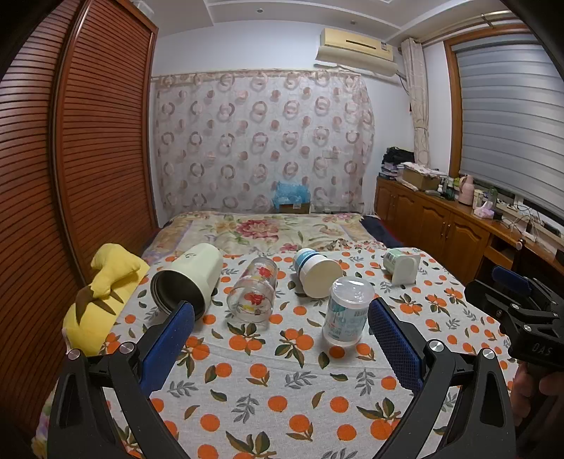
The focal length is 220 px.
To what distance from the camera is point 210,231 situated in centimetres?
125.6

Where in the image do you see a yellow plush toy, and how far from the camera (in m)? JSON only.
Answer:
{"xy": [102, 297], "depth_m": 0.401}

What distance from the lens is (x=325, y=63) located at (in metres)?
1.656

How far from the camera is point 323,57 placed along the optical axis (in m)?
1.560

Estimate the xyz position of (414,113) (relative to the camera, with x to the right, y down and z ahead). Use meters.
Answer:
(1.373, -1.306, 1.654)

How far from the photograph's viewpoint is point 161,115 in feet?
5.612

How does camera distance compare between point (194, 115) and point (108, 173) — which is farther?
point (194, 115)

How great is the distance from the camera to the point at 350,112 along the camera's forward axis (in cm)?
188.6

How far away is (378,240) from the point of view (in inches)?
47.94

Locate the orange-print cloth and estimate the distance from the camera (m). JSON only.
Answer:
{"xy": [282, 381], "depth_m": 0.212}

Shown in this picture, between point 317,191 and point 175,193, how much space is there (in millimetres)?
1516

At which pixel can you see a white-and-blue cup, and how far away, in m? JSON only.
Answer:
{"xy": [317, 272], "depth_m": 0.334}

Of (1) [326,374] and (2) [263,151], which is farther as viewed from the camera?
(2) [263,151]

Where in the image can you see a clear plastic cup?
(347, 311)

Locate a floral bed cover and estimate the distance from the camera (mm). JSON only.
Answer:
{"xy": [268, 230], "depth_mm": 1323}

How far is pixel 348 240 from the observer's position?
121.2 centimetres

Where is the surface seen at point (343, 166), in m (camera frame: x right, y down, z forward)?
(0.640, -0.760, 2.114)

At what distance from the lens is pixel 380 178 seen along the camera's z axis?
84.89 inches

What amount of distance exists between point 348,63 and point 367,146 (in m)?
0.958

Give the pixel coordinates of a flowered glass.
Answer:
(254, 295)

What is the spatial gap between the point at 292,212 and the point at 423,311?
177.7cm

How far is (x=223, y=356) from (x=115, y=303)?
16.24 inches

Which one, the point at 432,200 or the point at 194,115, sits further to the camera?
the point at 194,115
